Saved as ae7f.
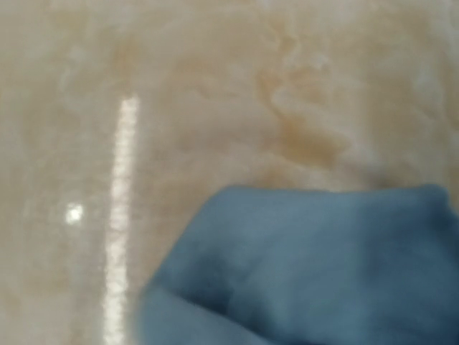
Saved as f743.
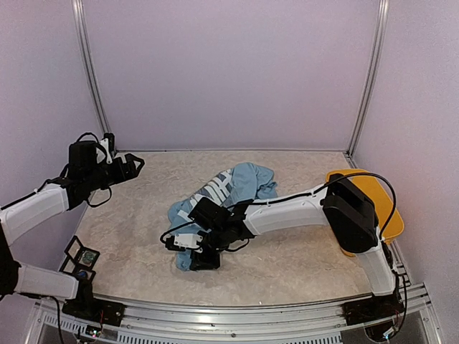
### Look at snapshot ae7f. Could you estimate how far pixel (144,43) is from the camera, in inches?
4.6in

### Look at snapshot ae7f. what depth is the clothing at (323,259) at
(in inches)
3.7in

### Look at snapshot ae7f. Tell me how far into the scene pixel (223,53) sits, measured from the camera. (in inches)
4.4in

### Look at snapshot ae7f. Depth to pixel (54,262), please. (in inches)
4.2in

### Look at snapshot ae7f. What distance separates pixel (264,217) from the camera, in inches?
3.8in

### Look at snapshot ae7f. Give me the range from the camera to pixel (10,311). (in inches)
4.1in

